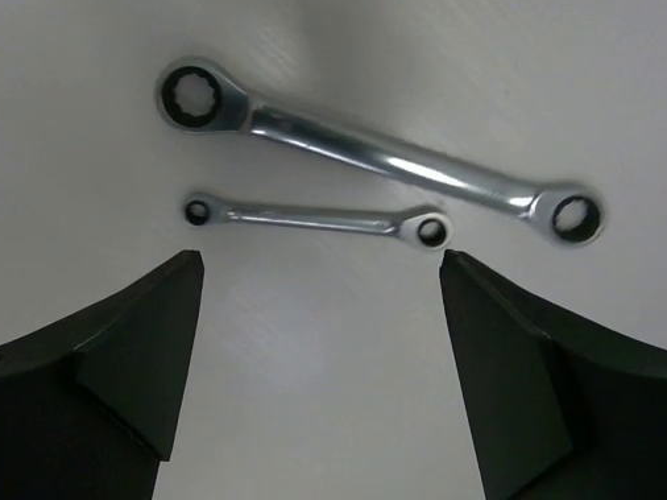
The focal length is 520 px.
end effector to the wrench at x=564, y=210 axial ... 82 millimetres
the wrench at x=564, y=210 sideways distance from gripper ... right by 123 millimetres
